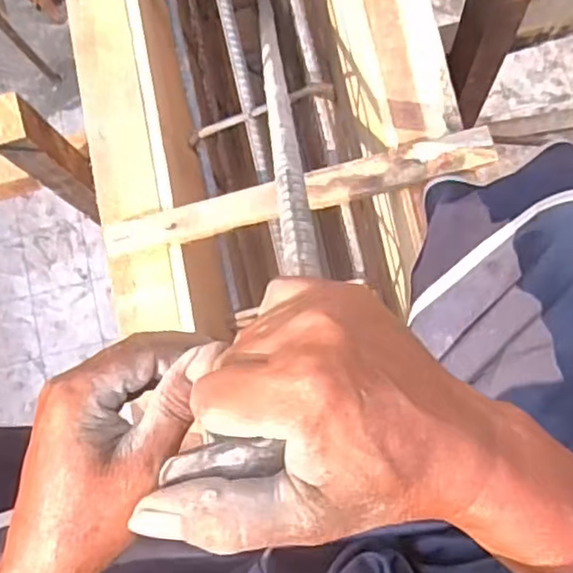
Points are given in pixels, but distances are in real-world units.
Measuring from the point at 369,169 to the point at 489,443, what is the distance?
33.6 centimetres

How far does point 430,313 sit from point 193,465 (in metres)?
0.323

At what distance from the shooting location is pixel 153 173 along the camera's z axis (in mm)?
600

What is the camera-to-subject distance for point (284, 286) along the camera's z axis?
1.001 feet

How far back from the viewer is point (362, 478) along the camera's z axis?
9.33 inches

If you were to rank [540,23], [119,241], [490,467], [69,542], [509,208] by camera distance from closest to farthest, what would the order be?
[490,467]
[69,542]
[509,208]
[119,241]
[540,23]

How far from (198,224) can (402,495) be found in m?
0.366

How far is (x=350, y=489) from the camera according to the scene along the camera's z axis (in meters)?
0.237

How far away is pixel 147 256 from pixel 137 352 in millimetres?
271

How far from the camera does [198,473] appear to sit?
9.52 inches

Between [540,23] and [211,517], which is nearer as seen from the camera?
[211,517]

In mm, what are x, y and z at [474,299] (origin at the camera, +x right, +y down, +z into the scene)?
(141, 9, 487)

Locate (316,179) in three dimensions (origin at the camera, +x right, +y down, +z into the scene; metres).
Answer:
(0.026, -0.091, 0.557)

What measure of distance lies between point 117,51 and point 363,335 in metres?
0.471

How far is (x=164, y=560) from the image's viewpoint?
1.576ft

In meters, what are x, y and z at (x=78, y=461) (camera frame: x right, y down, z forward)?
(-0.095, 0.080, 0.297)

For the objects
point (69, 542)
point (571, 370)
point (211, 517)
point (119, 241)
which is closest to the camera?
point (211, 517)

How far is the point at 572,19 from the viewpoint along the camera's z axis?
1.007 metres

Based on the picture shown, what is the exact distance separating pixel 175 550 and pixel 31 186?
75.4 cm

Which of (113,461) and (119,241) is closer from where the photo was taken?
(113,461)

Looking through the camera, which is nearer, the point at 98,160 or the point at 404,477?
the point at 404,477

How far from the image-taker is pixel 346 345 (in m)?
0.245

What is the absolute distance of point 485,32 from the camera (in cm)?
82.8
